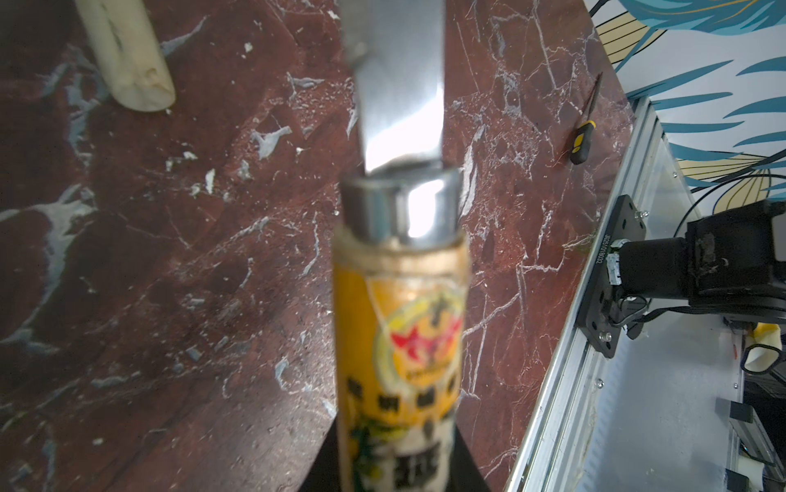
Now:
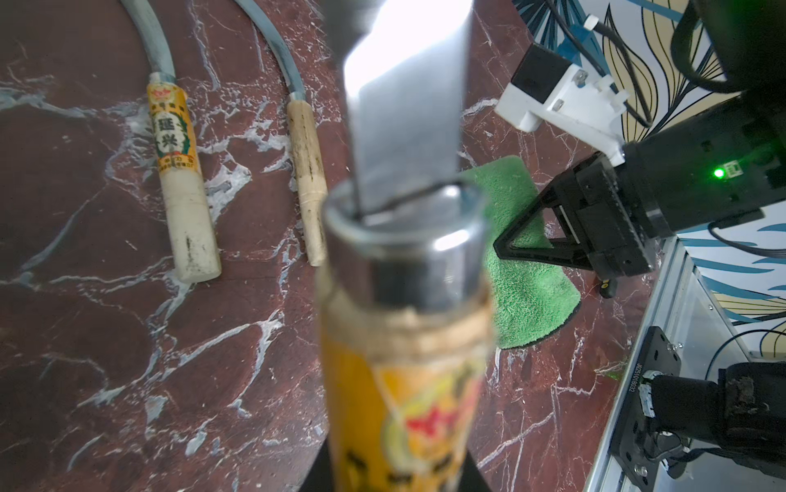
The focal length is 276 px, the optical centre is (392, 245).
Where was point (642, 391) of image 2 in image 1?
[610, 260]
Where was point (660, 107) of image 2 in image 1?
out of view
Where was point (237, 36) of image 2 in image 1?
out of view
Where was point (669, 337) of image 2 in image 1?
[637, 206]
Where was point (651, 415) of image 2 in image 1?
[617, 282]
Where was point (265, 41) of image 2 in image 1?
out of view
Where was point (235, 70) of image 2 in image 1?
out of view
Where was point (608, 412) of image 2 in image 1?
[575, 286]
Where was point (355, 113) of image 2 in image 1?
moved
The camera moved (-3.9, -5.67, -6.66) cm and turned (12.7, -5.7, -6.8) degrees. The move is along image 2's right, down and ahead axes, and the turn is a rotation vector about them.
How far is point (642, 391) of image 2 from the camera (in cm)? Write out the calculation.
In image 1: (610, 260)
Lens distortion: small, but non-square pixels can throw off triangulation
Estimated depth ~ 35.1 cm
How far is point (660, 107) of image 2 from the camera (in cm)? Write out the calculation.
In image 1: out of view, so can't triangulate
Estimated depth ~ 44.2 cm
